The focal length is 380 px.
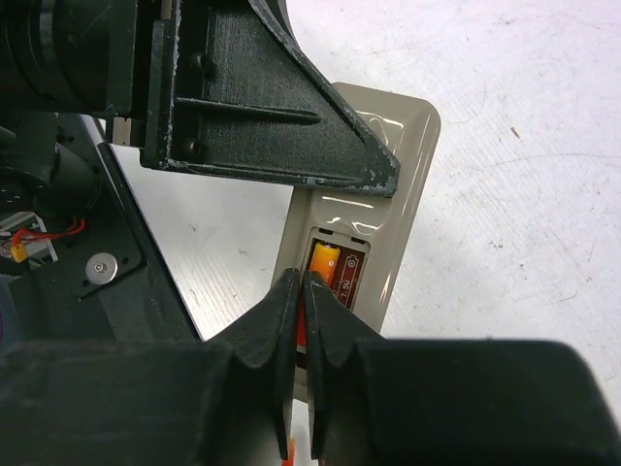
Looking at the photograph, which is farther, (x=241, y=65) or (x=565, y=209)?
(x=565, y=209)

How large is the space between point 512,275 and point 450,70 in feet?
0.68

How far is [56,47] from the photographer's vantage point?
146 mm

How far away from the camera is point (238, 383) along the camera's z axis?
4.5cm

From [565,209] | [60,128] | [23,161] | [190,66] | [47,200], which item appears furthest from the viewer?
[60,128]

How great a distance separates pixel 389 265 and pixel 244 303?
21.9 cm

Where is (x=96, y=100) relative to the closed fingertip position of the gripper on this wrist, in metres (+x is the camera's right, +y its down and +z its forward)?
(-0.086, -0.074, 0.009)

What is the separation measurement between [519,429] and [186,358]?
0.092 feet

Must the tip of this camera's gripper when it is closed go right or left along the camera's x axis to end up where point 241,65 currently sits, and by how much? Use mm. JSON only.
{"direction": "left", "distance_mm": 21}

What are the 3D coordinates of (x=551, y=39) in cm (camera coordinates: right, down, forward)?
(24.6, -19.4, 38.1)

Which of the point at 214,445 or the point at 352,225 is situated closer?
the point at 214,445

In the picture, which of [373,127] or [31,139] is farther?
[31,139]

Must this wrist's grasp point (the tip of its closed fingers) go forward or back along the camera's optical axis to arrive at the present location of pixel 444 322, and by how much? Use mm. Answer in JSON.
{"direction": "forward", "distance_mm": 172}

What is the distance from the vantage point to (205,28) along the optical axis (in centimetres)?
13.4

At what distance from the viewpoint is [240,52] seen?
13.4cm

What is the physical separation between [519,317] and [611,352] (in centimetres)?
7.5

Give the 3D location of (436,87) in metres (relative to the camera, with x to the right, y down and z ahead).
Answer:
(0.126, -0.142, 0.375)

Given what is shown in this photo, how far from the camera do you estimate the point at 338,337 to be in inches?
3.25

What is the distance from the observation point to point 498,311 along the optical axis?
0.32m

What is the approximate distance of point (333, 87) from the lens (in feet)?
0.42

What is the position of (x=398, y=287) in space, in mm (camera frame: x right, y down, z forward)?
(78, 48, 331)

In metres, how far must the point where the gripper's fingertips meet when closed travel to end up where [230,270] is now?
0.20

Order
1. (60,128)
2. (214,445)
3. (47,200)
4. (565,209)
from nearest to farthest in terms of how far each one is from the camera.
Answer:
(214,445), (47,200), (565,209), (60,128)

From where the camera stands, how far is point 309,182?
13.2 centimetres

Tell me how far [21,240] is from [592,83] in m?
0.55

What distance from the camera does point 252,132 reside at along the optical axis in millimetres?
136

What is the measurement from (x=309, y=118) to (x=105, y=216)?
11.55 inches
